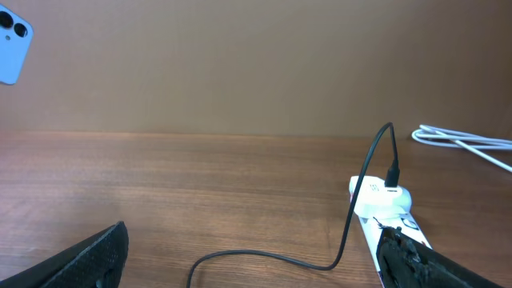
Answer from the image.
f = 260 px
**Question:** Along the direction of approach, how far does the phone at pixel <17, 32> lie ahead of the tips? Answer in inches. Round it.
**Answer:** Looks like 8in.

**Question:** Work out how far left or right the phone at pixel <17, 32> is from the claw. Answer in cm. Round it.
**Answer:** 23cm to the left or so.

